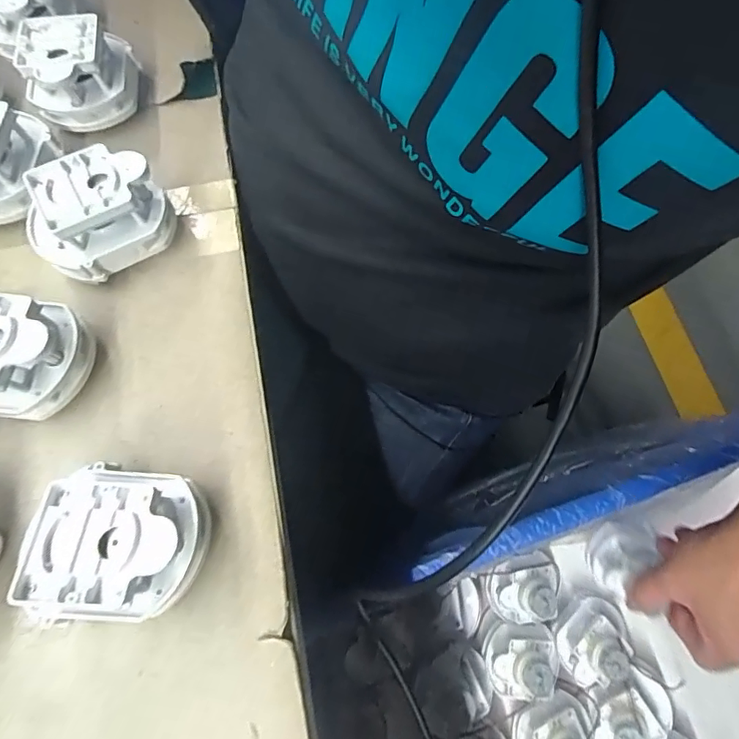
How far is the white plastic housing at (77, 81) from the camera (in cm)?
32.6
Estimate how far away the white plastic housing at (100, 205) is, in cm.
28.7
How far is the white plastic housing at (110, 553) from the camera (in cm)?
22.0
